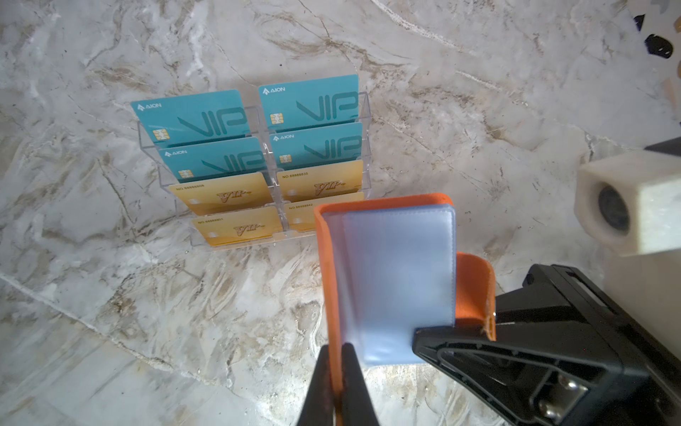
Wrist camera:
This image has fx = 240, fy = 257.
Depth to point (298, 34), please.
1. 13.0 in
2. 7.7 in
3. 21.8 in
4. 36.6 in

1. 13.0 in

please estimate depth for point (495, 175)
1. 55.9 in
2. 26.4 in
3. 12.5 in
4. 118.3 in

3. 12.5 in

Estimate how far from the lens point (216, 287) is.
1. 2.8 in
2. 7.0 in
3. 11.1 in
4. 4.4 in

3. 11.1 in

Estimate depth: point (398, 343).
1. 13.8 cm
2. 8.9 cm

1. 13.8 cm

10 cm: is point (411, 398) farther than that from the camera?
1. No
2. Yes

2. Yes

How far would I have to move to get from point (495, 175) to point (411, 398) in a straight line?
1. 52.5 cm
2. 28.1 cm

2. 28.1 cm

